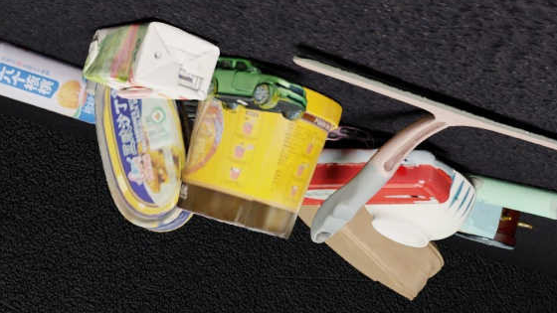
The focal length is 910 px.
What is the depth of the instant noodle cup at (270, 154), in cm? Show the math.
Opposite edges: (308, 88), (267, 234)
Actual size ≈ 12.1 cm
Size in pixels = √((308 − 267)² + (234 − 88)²) = 152 px
Depth = focal length × actual size / size in pixels = 910 × 12.1 / 152 = 72.4 cm
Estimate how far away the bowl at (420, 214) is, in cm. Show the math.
Opposite edges: (453, 169), (393, 241)
Actual size ≈ 9.3 cm
Size in pixels = √((453 − 393)² + (241 − 169)²) = 94 px
Depth = focal length × actual size / size in pixels = 910 × 9.3 / 94 = 90.0 cm
